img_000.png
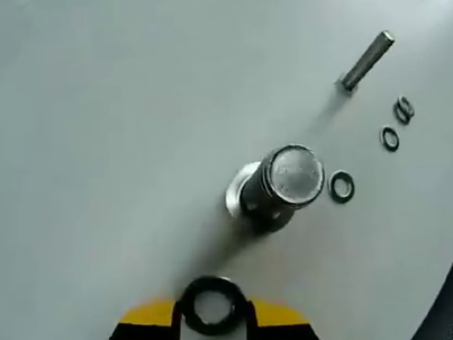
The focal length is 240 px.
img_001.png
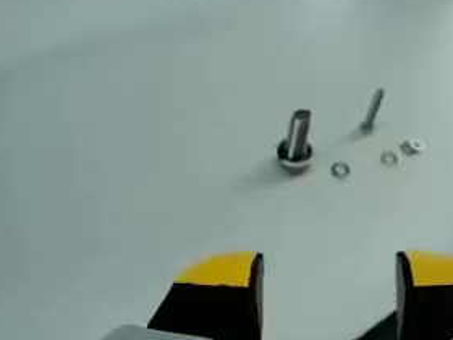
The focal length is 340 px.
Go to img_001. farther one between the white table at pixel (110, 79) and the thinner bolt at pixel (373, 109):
The white table
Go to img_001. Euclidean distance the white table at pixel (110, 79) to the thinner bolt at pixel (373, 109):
32.4 centimeters
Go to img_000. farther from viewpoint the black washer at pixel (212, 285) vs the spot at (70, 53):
The spot at (70, 53)
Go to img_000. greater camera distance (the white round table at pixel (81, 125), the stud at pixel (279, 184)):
The white round table
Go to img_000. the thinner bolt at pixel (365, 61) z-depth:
11.8 centimeters
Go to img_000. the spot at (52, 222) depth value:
12.1 centimeters
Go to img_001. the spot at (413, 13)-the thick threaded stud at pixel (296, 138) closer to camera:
The thick threaded stud at pixel (296, 138)
